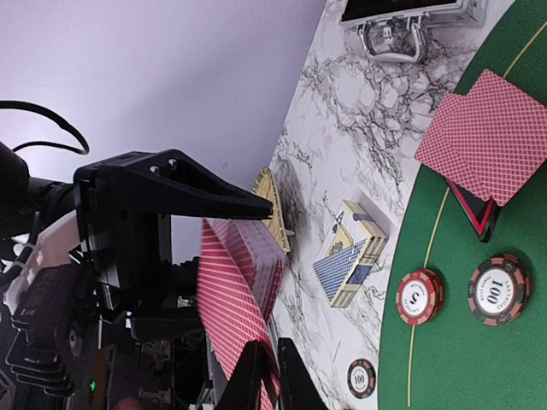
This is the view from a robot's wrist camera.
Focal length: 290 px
> From this vantage point, how far off is the point at 148,107? Report lengths in centimetres.
53.5
> Need depth of the point at 280,94 from the camera. Report lengths in centimetres.
57.4
> What's the z-distance of the point at 368,19 from the camera? Report lengths in centimetres.
26.0
